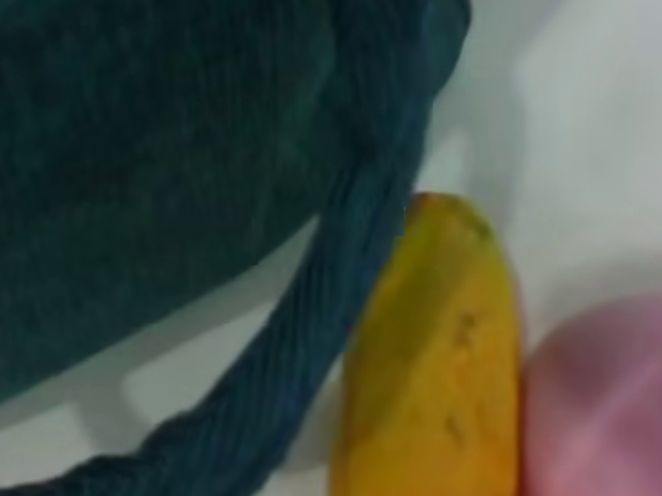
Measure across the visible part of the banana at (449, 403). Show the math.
Real span ~ 3.6 cm
Edge pixels: (342, 403), (521, 403)
Apparent span = 521 - 342 = 179 px
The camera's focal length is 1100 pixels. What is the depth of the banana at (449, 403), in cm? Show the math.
Distance from the camera = focal length * real span / apparent span = 1100 * 3.6 / 179 = 22.1 cm
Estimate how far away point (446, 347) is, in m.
0.225
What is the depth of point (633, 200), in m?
0.260
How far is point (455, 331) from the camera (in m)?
0.226
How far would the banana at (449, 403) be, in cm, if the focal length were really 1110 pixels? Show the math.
Distance from the camera = focal length * real span / apparent span = 1110 * 3.6 / 179 = 22.3 cm
